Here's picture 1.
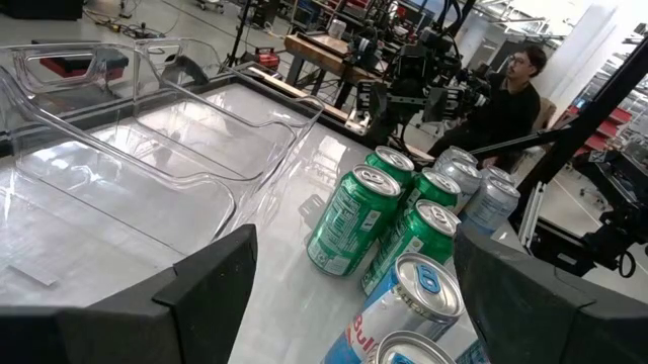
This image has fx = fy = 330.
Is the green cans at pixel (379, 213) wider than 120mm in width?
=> nope
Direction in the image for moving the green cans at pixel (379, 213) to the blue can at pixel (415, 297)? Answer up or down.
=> down
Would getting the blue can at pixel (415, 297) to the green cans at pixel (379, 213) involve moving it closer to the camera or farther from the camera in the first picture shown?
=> farther
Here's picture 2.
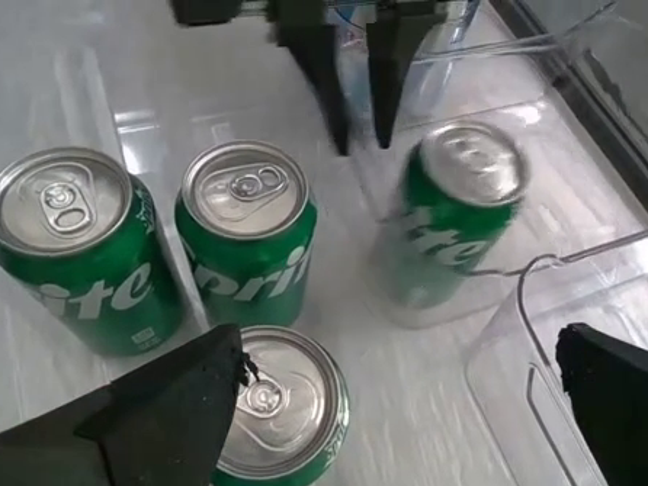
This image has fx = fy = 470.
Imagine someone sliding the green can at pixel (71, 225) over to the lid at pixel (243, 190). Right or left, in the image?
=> right
